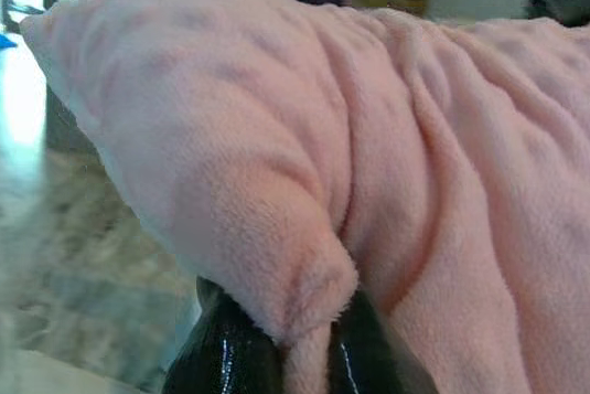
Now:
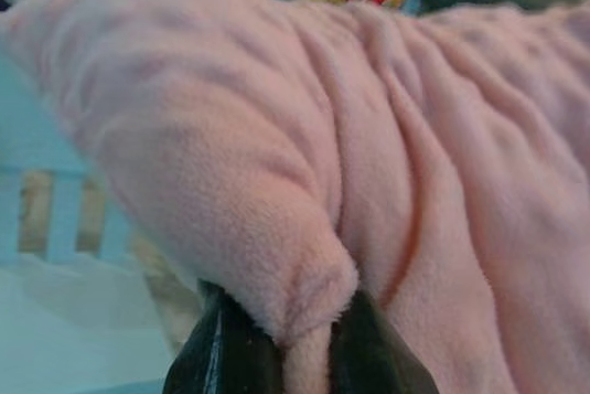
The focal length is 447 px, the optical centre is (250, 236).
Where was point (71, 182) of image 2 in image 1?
hidden
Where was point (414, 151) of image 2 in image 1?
moved
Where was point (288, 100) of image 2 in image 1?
moved
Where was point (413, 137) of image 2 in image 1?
moved
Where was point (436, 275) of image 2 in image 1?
moved
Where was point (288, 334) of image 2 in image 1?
moved
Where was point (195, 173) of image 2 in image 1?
moved
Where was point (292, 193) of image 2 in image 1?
moved
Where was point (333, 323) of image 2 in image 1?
on the gripper
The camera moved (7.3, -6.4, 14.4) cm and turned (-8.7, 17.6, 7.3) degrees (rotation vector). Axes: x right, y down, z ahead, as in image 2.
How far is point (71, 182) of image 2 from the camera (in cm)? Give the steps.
Match in image 1: hidden, so can't triangulate
Estimated depth ≈ 73.3 cm
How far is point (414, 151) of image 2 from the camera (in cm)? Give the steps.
Match in image 1: it moved, so can't triangulate
Estimated depth ≈ 11.2 cm
